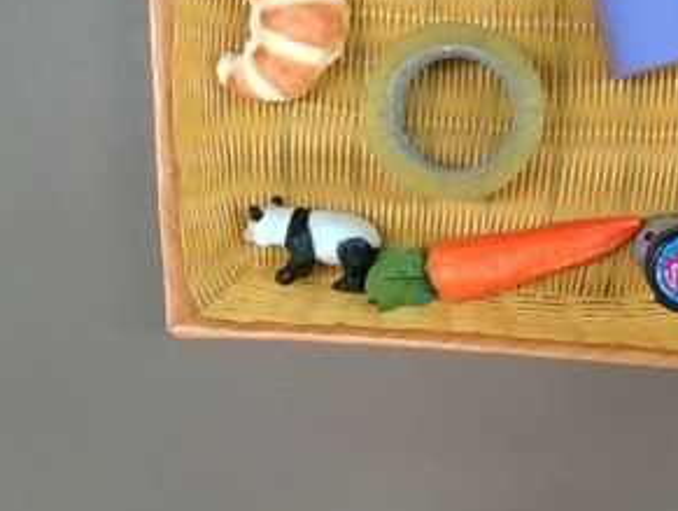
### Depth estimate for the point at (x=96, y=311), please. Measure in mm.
679 mm

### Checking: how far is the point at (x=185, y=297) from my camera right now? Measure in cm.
60.7 cm

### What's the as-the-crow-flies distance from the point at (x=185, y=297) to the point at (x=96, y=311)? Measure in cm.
10.3 cm

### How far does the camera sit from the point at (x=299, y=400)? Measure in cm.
66.0 cm

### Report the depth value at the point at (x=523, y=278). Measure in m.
0.591 m

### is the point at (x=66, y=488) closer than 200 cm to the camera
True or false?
True

